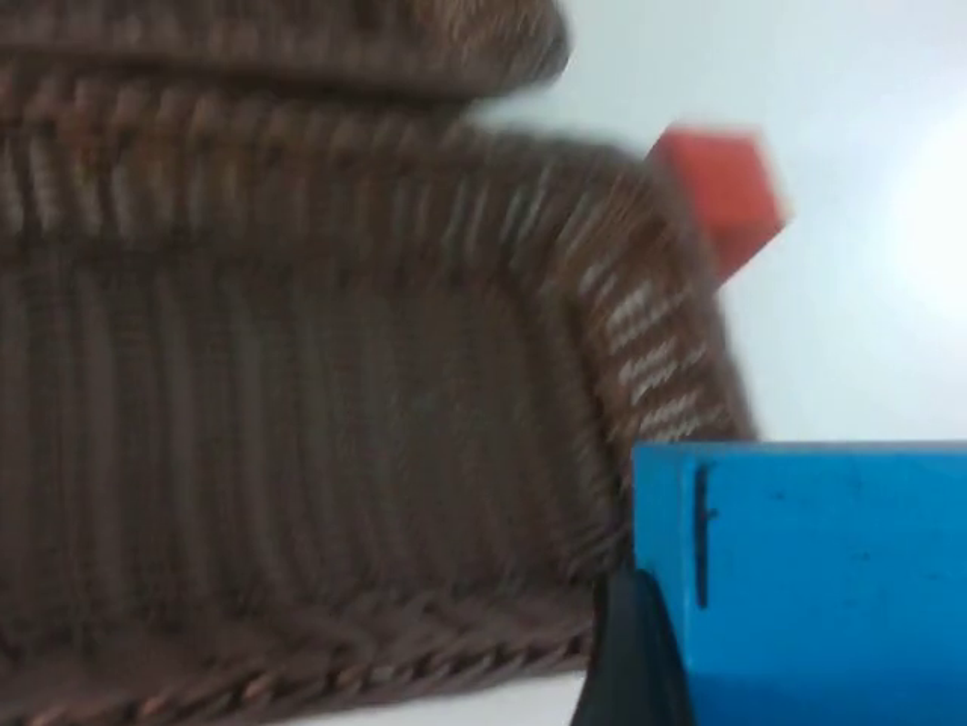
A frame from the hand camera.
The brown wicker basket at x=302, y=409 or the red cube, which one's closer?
the brown wicker basket
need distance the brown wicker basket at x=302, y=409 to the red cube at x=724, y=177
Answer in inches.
~8.4 in
